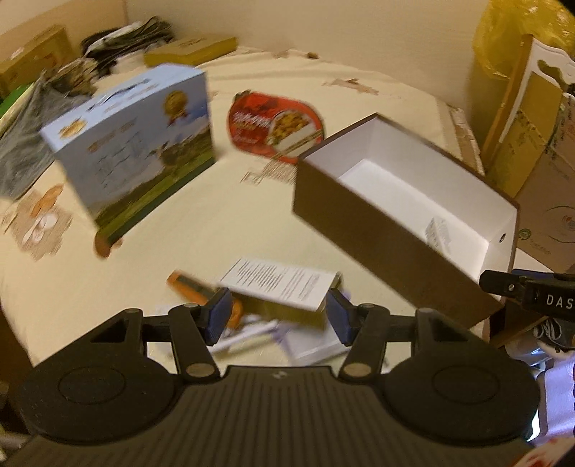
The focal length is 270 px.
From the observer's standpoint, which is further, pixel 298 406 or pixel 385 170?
pixel 385 170

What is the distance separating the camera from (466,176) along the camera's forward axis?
405mm

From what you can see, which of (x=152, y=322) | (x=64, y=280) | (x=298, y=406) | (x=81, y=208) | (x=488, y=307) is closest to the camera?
(x=298, y=406)

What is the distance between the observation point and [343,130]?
16.73 inches

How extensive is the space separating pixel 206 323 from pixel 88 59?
4.292ft

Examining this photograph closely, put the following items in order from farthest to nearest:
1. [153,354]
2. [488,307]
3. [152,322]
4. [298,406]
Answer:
[153,354], [488,307], [152,322], [298,406]

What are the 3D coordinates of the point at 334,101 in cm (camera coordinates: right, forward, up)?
(17.2, 76.3, 40.0)

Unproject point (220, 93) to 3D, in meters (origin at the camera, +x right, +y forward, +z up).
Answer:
(-0.187, 0.763, 0.429)

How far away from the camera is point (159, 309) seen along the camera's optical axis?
1.103 ft

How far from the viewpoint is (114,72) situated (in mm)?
961

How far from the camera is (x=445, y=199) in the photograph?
0.468 m

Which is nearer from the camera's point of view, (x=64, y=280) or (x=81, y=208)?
(x=64, y=280)

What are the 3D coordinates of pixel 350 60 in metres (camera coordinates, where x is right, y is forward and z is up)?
(0.308, 0.976, 0.731)

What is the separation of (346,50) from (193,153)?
2.978 feet

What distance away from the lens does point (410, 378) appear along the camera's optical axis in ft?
0.173

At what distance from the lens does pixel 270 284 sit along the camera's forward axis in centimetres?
30.1

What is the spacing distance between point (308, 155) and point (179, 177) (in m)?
0.243

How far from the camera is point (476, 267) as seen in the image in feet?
1.305

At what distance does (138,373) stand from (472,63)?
123.6 centimetres

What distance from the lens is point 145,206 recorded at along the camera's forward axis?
0.427 metres

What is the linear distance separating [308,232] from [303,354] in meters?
0.201

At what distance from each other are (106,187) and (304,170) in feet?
0.973

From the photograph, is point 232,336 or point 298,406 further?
point 232,336
